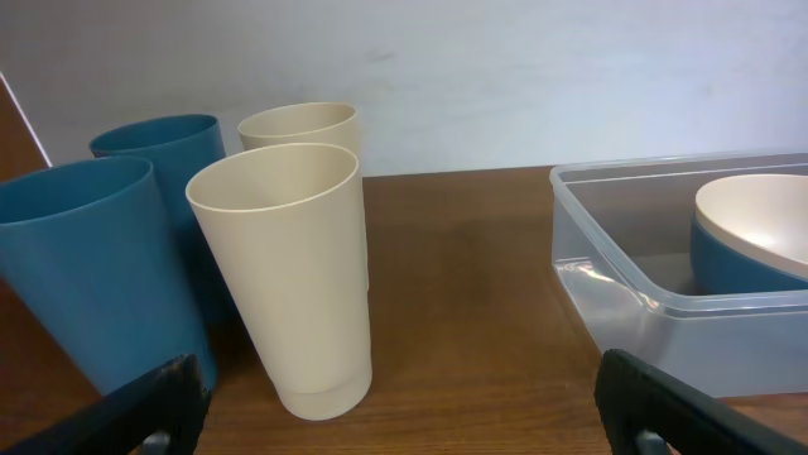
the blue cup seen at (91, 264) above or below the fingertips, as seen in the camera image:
Above.
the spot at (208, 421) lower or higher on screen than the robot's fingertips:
Lower.
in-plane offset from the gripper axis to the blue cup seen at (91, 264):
0.162 meters left and 0.037 meters down.
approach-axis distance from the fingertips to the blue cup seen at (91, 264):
0.109 meters.
